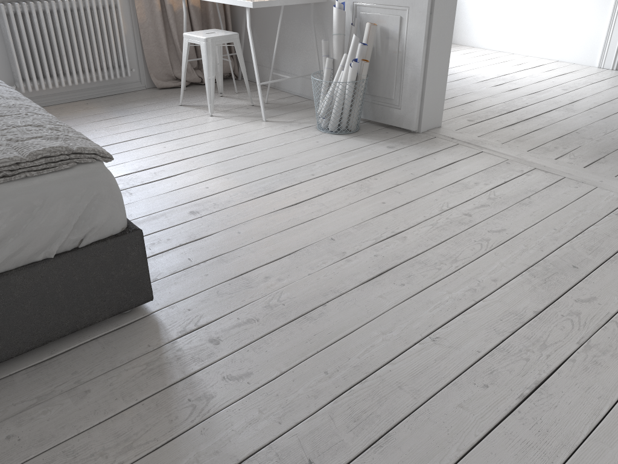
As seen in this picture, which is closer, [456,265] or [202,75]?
[456,265]

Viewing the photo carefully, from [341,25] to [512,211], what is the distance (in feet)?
5.62

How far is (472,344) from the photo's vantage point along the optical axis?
171 cm

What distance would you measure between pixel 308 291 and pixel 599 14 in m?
4.96

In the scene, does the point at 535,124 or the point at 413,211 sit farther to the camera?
the point at 535,124

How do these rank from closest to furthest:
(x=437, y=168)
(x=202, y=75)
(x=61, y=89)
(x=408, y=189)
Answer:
1. (x=408, y=189)
2. (x=437, y=168)
3. (x=61, y=89)
4. (x=202, y=75)

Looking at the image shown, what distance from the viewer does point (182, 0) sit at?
161 inches

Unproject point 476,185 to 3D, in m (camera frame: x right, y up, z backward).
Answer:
(0.88, 0.24, -2.81)

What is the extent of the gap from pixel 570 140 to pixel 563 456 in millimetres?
2615

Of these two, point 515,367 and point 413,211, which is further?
point 413,211

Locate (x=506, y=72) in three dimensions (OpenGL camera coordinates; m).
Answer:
(1.91, 1.53, -5.18)

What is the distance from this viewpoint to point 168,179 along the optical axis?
287 centimetres

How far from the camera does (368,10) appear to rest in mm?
3429

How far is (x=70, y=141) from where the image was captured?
1.65 m

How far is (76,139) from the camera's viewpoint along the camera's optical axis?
169cm

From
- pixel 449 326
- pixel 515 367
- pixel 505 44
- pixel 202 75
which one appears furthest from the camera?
pixel 505 44

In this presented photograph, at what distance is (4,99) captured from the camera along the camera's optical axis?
6.61ft

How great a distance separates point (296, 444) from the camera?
1.37 metres

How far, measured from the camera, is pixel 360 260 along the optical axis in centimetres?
215

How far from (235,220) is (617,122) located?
9.66 feet

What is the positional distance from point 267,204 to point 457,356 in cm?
126

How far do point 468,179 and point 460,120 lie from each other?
3.54 feet

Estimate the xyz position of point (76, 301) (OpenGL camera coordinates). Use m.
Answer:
(-0.72, -0.22, -1.66)
